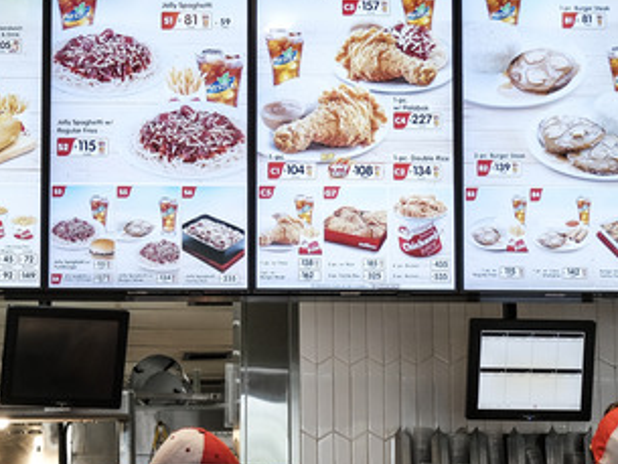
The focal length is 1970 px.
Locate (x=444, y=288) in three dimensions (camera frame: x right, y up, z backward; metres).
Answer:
(0.57, -0.24, -8.35)

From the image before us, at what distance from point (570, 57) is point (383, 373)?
1.59 meters

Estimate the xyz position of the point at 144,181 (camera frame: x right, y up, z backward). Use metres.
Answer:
(-0.69, 0.21, -8.28)

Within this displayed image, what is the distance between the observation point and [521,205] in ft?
27.7

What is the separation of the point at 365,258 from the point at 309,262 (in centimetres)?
24

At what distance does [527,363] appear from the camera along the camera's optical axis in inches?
333

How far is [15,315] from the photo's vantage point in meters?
7.91

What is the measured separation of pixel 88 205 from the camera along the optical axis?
8.25 meters

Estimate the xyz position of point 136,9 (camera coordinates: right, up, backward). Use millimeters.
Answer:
(-739, 959, -8411)

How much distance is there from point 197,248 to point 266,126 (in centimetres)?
60

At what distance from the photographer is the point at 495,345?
8.43 m

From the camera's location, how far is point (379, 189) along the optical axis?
27.5ft

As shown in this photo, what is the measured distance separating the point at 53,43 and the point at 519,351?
2375 mm

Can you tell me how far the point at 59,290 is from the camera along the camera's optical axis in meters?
8.22

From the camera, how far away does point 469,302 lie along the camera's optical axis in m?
8.67

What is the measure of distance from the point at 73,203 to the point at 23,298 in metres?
0.46

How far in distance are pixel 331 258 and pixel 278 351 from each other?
591mm

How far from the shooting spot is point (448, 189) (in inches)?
331
